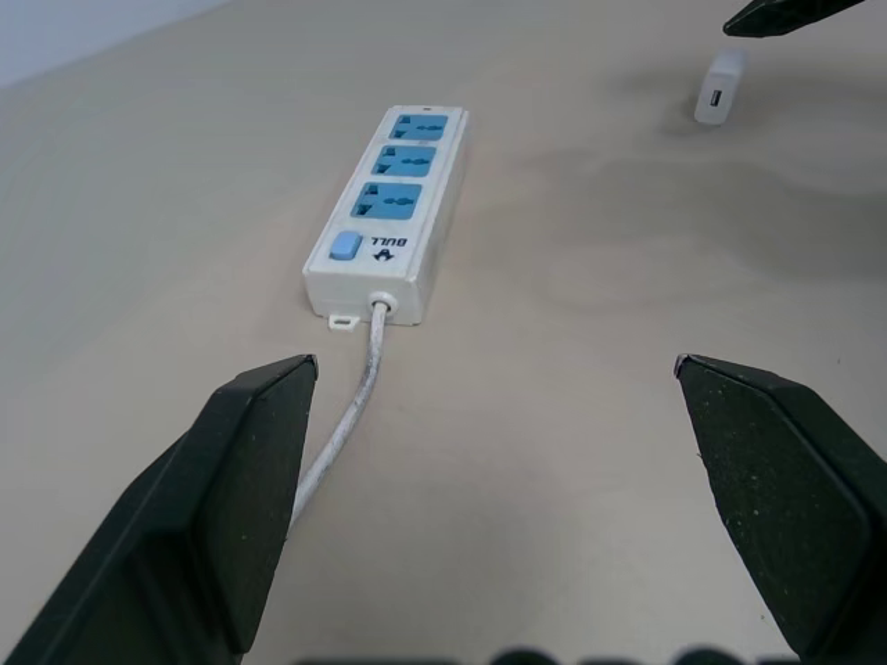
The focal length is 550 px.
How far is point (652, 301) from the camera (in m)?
0.282
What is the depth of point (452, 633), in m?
0.184
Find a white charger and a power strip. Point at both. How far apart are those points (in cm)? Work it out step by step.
White charger: at (715, 100), depth: about 38.2 cm
Power strip: at (377, 250), depth: about 26.9 cm
Gap across the image: about 25.7 cm
Depth gap = 38.2 - 26.9 = 11.3 cm
Straight-line distance = sqrt(gap across the image^2 + depth gap^2) = sqrt(25.7^2 + 11.3^2) = 28.1 cm
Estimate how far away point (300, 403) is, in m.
0.096
